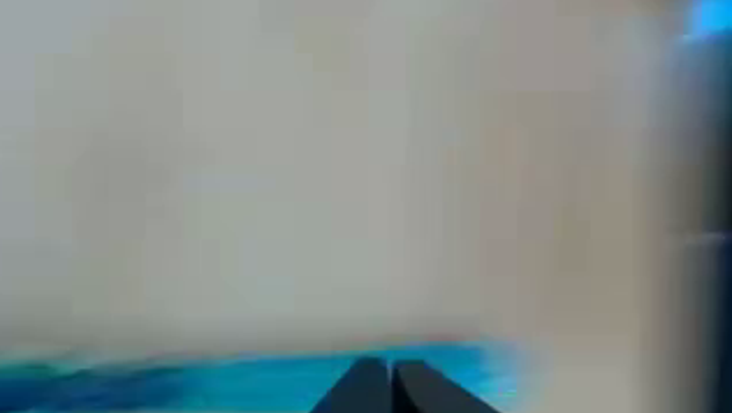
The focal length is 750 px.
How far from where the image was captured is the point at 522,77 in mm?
193

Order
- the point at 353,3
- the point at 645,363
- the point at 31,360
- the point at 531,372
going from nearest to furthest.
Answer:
the point at 31,360
the point at 353,3
the point at 531,372
the point at 645,363

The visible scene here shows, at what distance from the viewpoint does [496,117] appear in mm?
186

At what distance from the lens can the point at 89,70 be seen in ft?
0.418

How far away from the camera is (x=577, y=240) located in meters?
0.201

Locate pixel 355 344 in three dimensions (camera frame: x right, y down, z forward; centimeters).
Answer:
(-0.2, 2.9, 15.6)

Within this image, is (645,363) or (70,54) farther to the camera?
(645,363)

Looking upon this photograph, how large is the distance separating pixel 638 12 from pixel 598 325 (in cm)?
9.0

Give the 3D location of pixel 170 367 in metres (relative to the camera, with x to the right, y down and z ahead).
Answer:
(-0.035, 0.029, 0.131)

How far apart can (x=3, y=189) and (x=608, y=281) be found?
155mm

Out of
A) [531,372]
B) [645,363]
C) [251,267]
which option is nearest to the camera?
[251,267]

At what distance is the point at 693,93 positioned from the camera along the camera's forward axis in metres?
0.238

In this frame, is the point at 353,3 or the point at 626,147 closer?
the point at 353,3

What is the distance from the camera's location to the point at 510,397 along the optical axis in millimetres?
182

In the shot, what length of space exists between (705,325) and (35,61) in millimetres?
202

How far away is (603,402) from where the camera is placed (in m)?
0.202

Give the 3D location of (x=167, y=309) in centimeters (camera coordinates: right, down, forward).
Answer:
(-3.6, 1.9, 13.2)

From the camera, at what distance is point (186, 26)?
139 millimetres

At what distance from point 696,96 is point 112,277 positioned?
188mm

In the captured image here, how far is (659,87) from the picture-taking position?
22.7 centimetres

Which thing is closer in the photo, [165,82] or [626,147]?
[165,82]

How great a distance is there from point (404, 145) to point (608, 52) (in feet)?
0.259

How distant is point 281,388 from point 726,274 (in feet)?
0.526
